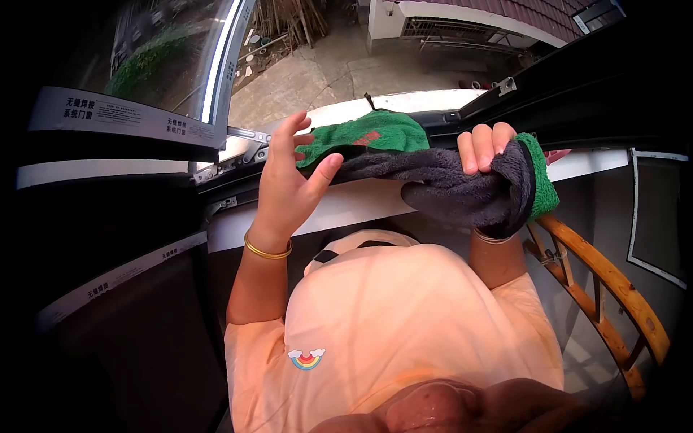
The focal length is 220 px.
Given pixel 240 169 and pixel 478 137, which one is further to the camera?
pixel 240 169

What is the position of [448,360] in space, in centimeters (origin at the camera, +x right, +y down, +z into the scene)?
(8.7, 13.2, 16.1)

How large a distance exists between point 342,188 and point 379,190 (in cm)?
9.2

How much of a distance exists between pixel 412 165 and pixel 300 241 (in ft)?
1.67

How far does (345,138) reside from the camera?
1.271 feet

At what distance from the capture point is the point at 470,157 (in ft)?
0.56

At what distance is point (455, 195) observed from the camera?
18.2 centimetres

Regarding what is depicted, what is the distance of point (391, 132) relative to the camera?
14.86 inches

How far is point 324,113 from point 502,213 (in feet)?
1.38

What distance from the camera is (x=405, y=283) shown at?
0.799 feet

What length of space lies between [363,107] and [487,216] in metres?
0.38

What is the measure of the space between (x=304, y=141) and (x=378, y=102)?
0.26 m

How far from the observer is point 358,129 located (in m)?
0.39

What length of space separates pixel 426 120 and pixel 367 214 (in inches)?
9.35

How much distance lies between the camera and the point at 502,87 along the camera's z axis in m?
0.21

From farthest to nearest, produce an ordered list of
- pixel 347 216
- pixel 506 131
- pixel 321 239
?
pixel 321 239 > pixel 347 216 > pixel 506 131

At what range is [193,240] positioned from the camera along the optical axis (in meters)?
0.38

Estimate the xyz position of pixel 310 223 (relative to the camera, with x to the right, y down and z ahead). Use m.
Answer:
(-0.097, 0.012, 0.475)

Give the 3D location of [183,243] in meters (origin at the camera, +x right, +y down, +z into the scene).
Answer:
(-0.350, 0.053, 0.350)

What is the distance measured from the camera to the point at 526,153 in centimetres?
13.0

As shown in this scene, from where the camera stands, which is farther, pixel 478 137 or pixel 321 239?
pixel 321 239

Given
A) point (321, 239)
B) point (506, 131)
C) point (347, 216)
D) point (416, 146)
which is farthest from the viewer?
point (321, 239)
